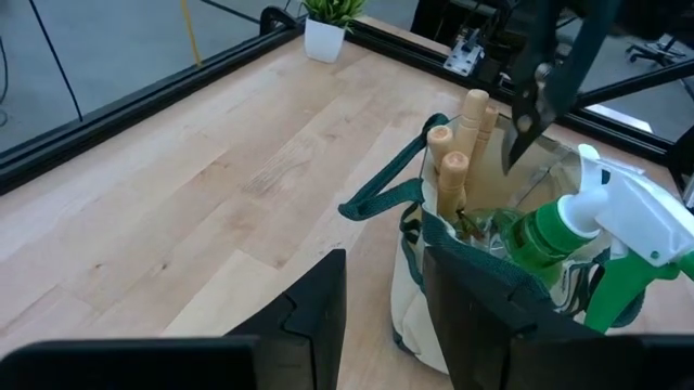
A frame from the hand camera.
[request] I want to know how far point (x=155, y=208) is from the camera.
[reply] I'd estimate 34.3 cm.
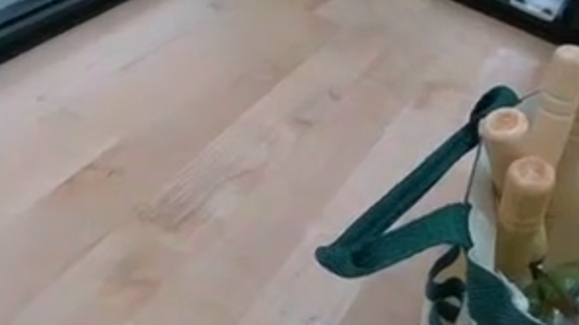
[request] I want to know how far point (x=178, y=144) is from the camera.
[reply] I'd estimate 44.5 cm.
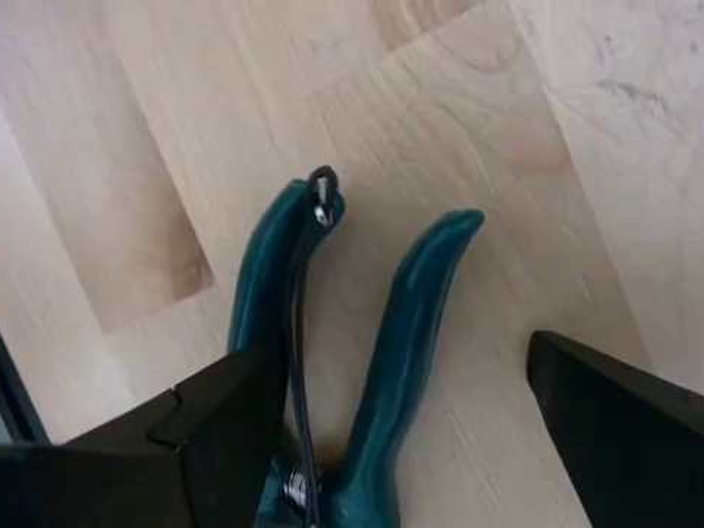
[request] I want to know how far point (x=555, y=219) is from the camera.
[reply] I'd estimate 8.4 cm.
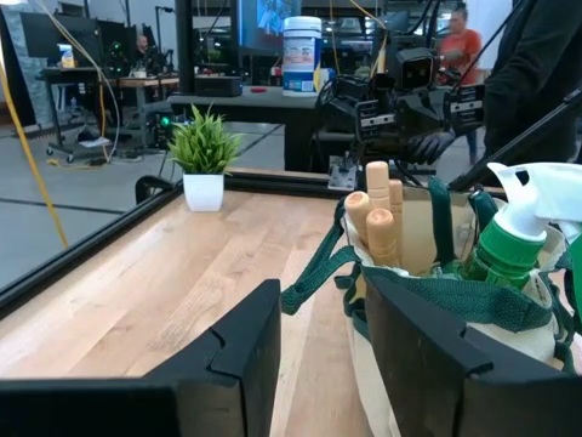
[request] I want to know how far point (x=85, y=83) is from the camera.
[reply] I'd estimate 459.6 cm.
